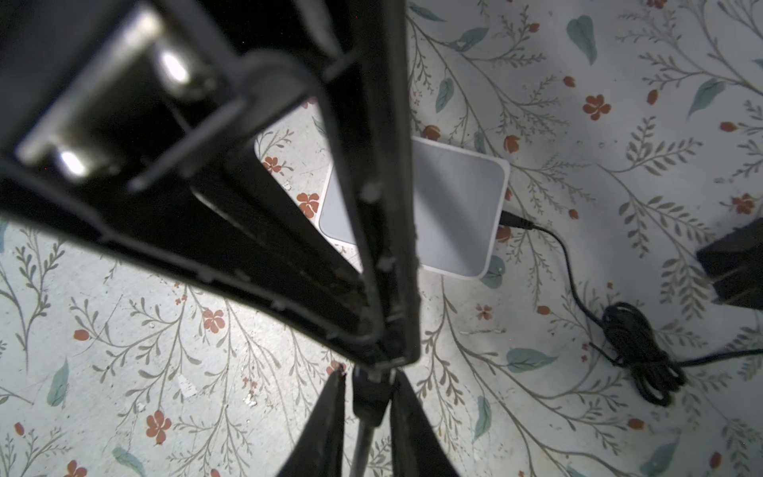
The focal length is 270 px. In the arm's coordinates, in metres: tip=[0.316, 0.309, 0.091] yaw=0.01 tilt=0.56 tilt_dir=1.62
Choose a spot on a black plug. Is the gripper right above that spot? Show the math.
Black plug: pixel (372, 396)
Where the gripper would land: (364, 385)
Gap right in the picture ≈ 0.002 m
Gap up in the picture ≈ 0.005 m, after correcting for the viewing angle (in raw pixels, the point is below the landing spot)
Picture right, in the arm's axes = (cos(yaw), sin(yaw)) = (cos(0.01), sin(0.01)) = (1.000, 0.010)
Picture up, in the arm's axes = (-sin(yaw), cos(yaw)) = (-0.010, 1.000)
Move = gap right × picture right + gap up × picture up = 0.002 × (1.000, 0.010) + 0.005 × (-0.010, 1.000) = (0.002, 0.005) m
New position = tip + move = (0.316, 0.309) + (0.002, 0.005) = (0.318, 0.314) m
Distance to move = √(0.002² + 0.005²) = 0.005 m
Lined up (within 0.02 m)? 0.005 < 0.02, so yes
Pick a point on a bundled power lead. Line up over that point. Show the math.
Bundled power lead: pixel (640, 351)
Where the gripper would land: (364, 385)
Gap right in the picture ≈ 0.158 m
Gap up in the picture ≈ -0.010 m, after correcting for the viewing angle (in raw pixels, the point is above the landing spot)
Picture right, in the arm's axes = (cos(yaw), sin(yaw)) = (cos(0.01), sin(0.01)) = (1.000, 0.010)
Picture up, in the arm's axes = (-sin(yaw), cos(yaw)) = (-0.010, 1.000)
Move = gap right × picture right + gap up × picture up = 0.158 × (1.000, 0.010) + (-0.010) × (-0.010, 1.000) = (0.158, -0.008) m
New position = tip + move = (0.316, 0.309) + (0.158, -0.008) = (0.474, 0.301) m
Distance to move = √(0.158² + (-0.008)²) = 0.158 m
Lined up already (within 0.02 m)? 0.158 ≥ 0.02, so no
